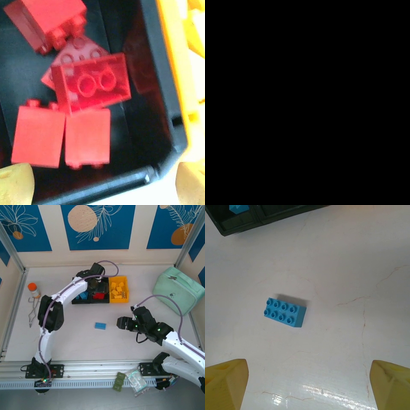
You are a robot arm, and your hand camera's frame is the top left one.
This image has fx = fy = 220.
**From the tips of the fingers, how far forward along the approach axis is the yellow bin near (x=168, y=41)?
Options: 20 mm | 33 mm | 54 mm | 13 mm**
54 mm

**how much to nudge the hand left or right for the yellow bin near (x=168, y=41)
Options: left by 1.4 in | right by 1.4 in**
right by 1.4 in

